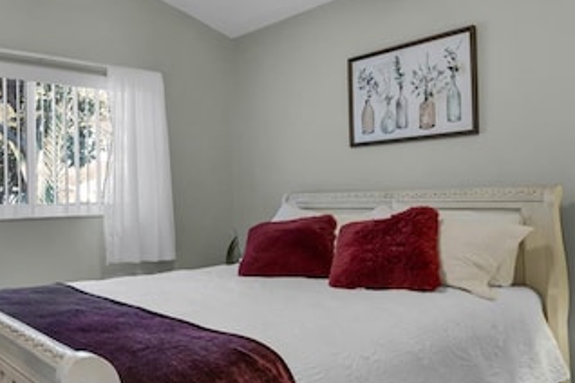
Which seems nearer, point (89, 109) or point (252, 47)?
point (89, 109)

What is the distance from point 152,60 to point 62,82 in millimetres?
728

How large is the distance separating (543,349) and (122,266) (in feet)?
8.05

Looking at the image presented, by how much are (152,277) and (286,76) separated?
6.30ft

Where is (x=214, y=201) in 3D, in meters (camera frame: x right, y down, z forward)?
(-0.59, 0.08, 4.19)

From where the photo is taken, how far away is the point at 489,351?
6.76ft

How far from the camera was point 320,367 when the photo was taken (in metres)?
1.49

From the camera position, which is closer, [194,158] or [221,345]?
[221,345]

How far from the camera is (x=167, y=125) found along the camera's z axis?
3782 mm

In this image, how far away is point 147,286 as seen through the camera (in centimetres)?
239

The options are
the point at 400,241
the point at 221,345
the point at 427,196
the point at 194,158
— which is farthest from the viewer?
the point at 194,158

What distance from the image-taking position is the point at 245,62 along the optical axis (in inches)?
167

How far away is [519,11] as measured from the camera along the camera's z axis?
2861 millimetres

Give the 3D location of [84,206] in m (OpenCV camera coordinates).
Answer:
(-1.33, 0.10, 3.36)

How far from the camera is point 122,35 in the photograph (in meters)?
3.58

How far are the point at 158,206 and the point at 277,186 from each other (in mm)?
910

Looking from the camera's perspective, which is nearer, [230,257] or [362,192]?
[362,192]

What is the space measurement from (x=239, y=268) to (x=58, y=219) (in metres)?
1.25

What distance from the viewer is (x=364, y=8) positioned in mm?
3447

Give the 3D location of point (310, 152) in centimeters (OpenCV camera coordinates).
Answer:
(13, -27, 378)

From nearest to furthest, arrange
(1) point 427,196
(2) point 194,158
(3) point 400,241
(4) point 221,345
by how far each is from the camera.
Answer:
(4) point 221,345, (3) point 400,241, (1) point 427,196, (2) point 194,158

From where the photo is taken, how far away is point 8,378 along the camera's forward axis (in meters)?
1.33

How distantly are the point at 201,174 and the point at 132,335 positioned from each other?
2.67 metres
